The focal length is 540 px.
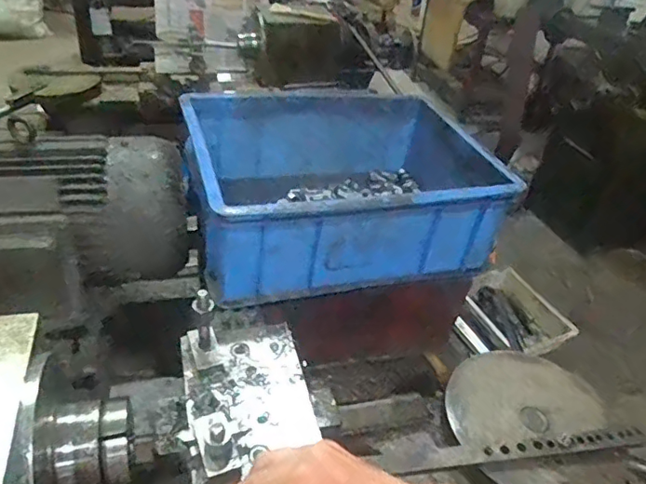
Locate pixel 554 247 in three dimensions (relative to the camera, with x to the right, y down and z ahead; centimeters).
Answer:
(104.7, 2.3, 245.9)

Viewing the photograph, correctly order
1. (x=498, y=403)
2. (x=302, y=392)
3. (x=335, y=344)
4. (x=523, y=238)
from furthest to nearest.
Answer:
(x=523, y=238), (x=335, y=344), (x=498, y=403), (x=302, y=392)

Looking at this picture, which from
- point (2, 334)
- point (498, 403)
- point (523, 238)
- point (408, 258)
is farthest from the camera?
point (523, 238)

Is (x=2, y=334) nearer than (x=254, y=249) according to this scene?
Yes

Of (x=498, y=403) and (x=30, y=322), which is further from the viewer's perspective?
(x=498, y=403)

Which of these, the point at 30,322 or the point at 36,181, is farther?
the point at 36,181

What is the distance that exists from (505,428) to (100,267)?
500mm

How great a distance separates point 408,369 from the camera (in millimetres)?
822

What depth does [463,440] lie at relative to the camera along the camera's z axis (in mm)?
561

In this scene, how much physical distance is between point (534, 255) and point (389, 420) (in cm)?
190.2

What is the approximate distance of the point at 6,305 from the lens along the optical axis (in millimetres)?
604

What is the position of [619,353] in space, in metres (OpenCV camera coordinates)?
(1.110, 0.417, 2.034)

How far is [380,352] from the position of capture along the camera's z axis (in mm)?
819

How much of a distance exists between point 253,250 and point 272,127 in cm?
31.9

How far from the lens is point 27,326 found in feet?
1.397

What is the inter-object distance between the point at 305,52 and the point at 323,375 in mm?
827

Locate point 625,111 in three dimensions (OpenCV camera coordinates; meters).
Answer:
(1.338, -0.578, 2.398)

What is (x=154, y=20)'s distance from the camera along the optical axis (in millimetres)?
2656

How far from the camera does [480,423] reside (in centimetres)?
57.5

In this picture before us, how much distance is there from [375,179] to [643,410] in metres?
1.325

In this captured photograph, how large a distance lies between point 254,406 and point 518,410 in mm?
296

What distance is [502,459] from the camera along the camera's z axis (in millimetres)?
540

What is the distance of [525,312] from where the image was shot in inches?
36.55
